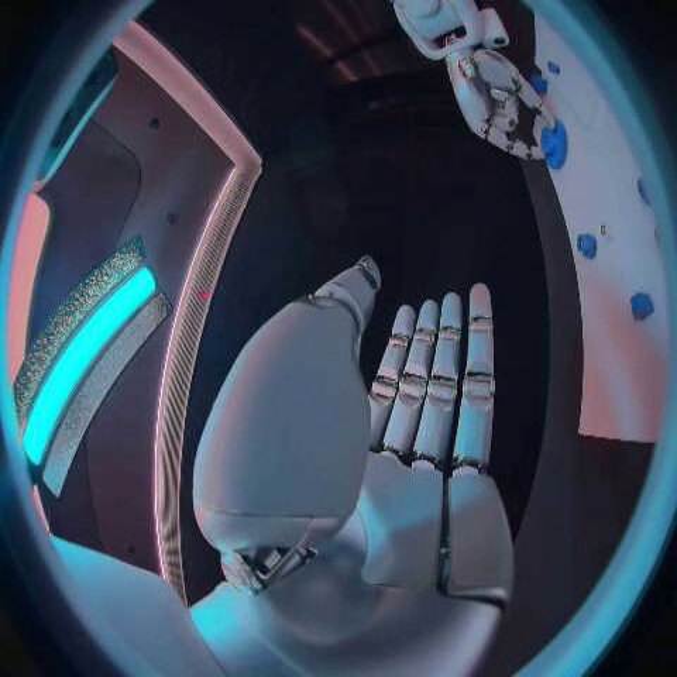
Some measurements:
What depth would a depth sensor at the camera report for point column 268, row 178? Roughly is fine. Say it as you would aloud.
One hundred thirty-three centimetres
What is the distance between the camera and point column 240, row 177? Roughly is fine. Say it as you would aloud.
One hundred thirty-one centimetres
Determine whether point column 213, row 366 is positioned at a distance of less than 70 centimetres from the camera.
No
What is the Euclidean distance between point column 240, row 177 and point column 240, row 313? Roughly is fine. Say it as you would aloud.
One hundred ten centimetres
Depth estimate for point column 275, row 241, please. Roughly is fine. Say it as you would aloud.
One hundred two centimetres
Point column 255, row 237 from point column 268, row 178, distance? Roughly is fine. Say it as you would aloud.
Fifty-seven centimetres
